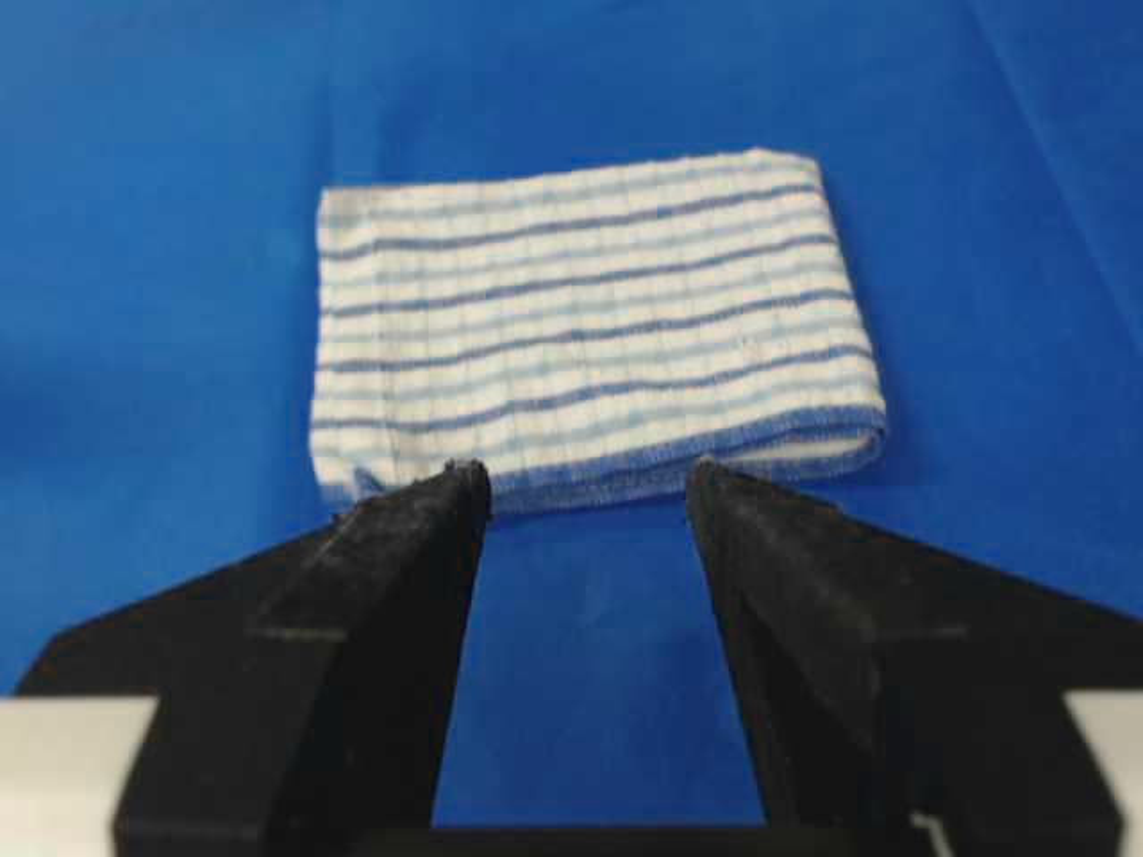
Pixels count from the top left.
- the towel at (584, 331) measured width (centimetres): 18.3
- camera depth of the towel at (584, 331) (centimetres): 39.7
